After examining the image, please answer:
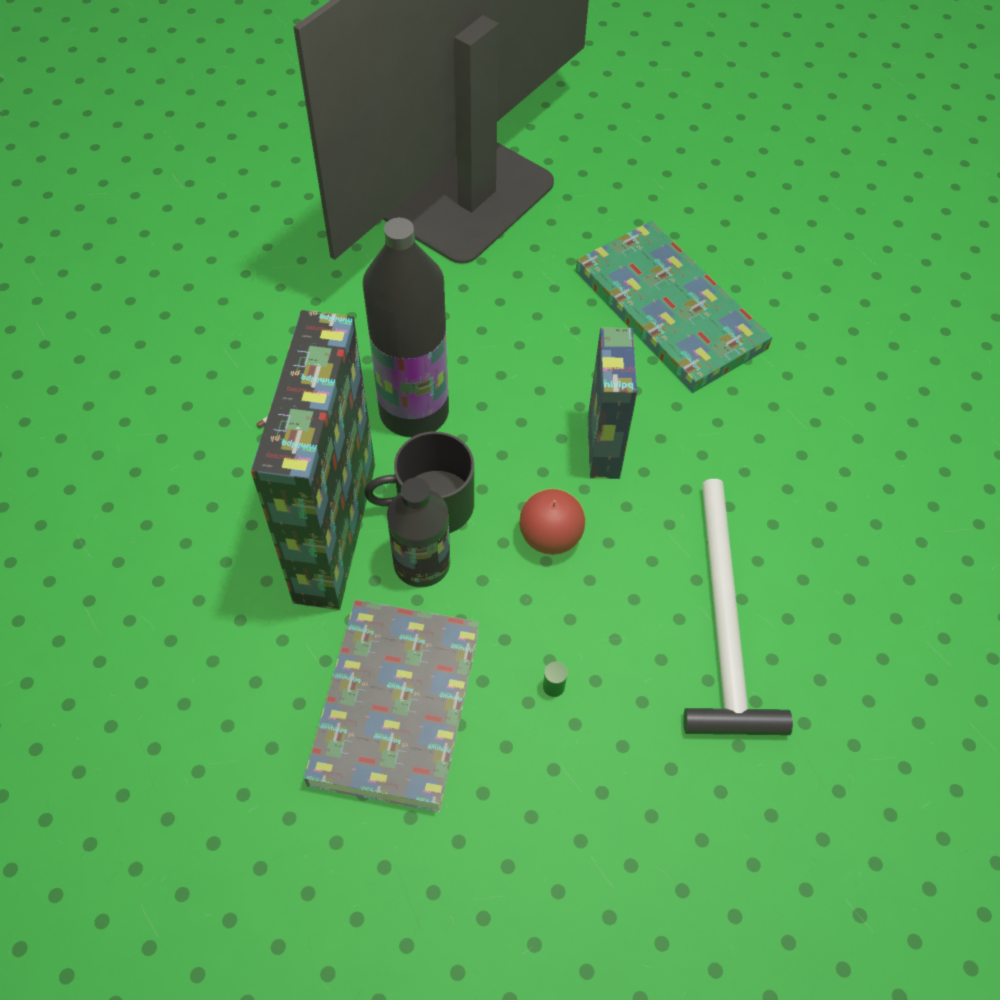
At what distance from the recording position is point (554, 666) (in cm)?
118.6

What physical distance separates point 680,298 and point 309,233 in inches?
20.44

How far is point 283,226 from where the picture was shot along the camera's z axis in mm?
1565

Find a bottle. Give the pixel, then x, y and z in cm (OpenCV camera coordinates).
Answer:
(407, 333), at (-10.0, -18.0, 121.4)

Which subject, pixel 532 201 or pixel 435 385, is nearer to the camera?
pixel 435 385

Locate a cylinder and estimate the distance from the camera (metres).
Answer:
(555, 679), 1.178 metres

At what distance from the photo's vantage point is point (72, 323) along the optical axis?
4.819ft

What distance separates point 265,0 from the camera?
182.6 cm

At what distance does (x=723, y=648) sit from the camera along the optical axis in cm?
122.0

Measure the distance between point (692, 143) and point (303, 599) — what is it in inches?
36.02

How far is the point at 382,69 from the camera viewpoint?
1272mm

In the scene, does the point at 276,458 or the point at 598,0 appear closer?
the point at 276,458

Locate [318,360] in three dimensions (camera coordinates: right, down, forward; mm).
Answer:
(-177, -136, 1095)

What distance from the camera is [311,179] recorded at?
161.4 centimetres

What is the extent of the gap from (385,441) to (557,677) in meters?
0.38

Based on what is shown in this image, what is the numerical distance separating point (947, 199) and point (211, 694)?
47.96 inches

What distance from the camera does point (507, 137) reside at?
1667 mm

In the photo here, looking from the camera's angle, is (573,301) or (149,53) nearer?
(573,301)

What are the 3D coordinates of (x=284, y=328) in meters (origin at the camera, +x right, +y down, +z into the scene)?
(-0.282, -0.224, 1.470)
